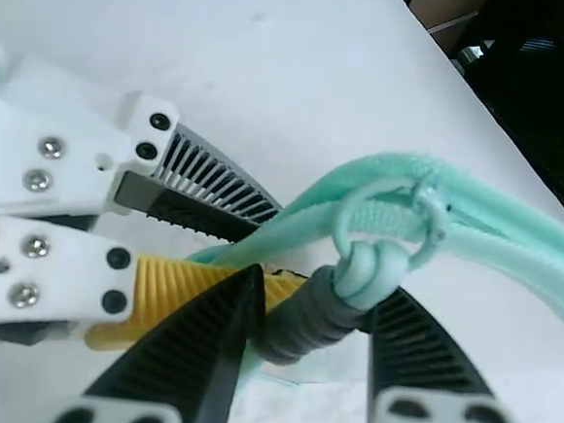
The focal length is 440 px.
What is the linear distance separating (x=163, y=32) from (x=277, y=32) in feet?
0.345

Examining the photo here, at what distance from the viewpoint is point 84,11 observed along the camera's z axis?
347 millimetres

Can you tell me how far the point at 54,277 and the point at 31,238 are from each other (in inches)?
0.42

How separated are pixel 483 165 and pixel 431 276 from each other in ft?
0.478

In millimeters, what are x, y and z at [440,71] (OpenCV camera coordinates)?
(170, -150, 464)

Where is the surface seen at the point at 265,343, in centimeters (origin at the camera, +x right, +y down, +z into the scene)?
(-0.5, 3.9, 13.1)

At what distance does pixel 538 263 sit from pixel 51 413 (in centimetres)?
12.0

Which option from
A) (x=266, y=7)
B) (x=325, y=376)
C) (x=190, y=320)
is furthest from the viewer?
(x=266, y=7)

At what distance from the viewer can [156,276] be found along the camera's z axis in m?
0.122

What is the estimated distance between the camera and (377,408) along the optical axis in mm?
77

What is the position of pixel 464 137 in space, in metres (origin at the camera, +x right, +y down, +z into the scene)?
(0.184, -0.075, 0.439)

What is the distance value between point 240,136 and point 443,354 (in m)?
0.283

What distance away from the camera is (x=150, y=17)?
36.7 cm

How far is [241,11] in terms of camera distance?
405 millimetres

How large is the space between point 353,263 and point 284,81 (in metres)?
0.313

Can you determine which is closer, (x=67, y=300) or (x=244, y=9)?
(x=67, y=300)

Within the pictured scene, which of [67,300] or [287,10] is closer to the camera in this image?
[67,300]

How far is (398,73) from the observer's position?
17.44 inches

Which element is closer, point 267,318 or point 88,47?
point 267,318

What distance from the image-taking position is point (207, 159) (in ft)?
0.542

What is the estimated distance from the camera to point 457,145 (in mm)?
433

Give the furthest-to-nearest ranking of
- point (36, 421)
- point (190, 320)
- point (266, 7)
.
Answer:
1. point (266, 7)
2. point (190, 320)
3. point (36, 421)

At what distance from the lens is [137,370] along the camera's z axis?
9.0 centimetres
